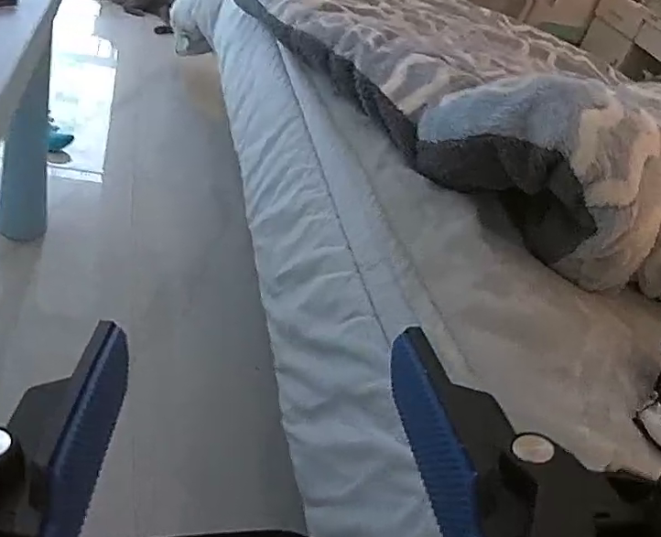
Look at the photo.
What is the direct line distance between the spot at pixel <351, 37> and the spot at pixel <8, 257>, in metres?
Around 0.616 metres, point to point.
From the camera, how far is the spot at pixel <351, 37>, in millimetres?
Its depth is about 587 millimetres.
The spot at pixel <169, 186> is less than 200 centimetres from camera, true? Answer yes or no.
yes
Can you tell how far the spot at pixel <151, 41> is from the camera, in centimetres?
About 150.1 centimetres.
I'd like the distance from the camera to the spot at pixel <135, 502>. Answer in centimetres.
61.2 centimetres or so.
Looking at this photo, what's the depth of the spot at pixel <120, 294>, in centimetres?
Around 83.0 centimetres.
